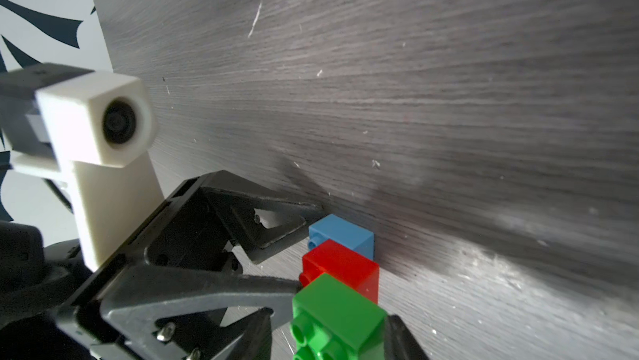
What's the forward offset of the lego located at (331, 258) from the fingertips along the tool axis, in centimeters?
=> Something like 3.0 cm.
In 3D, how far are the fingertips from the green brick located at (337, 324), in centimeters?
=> Approximately 0.5 cm.
